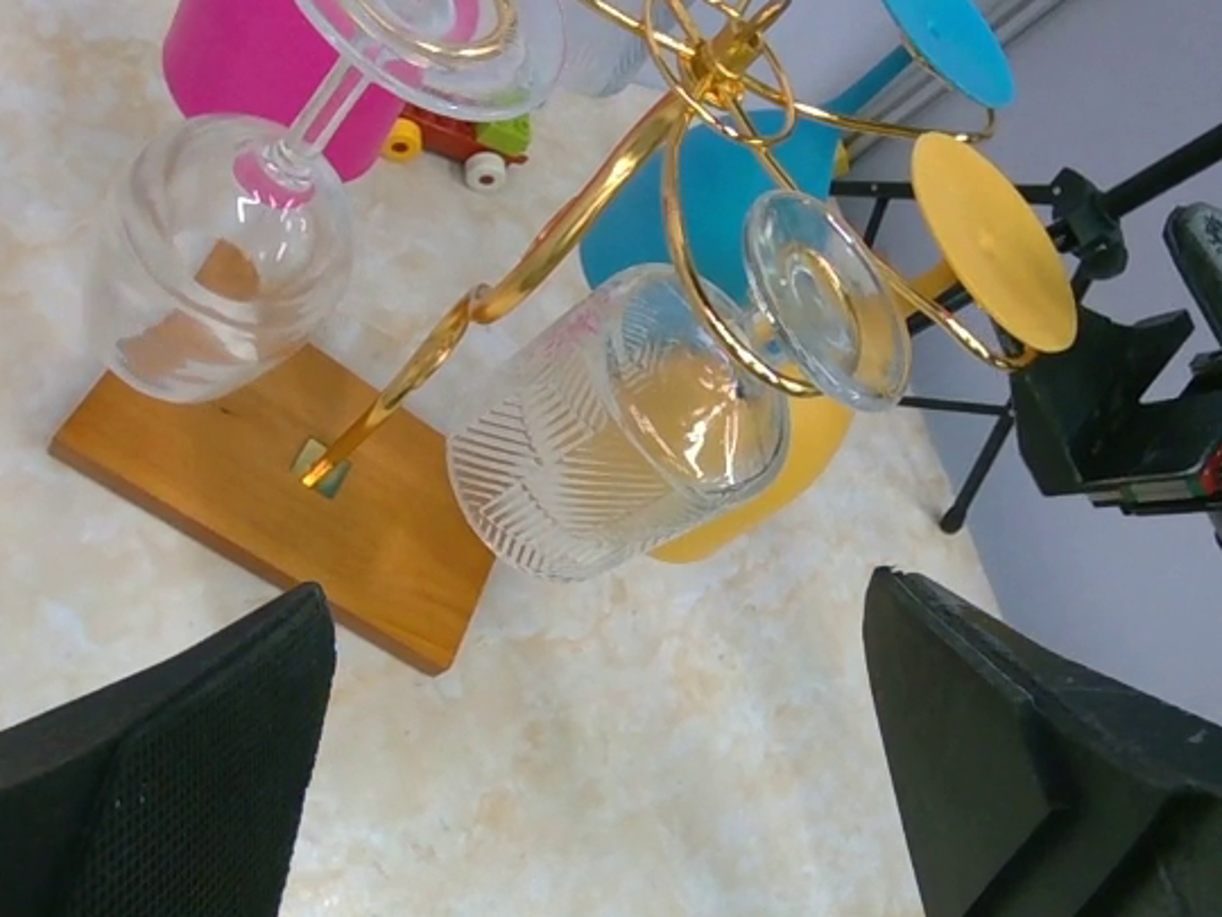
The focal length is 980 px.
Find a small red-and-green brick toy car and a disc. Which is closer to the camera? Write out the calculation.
Small red-and-green brick toy car: pixel (485, 148), depth ≈ 65.0 cm
Disc: pixel (992, 238), depth ≈ 28.7 cm
Comparison: 28.7 < 65.0
Answer: disc
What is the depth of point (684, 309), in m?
0.237
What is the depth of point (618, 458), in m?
0.238
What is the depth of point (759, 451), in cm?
24.8
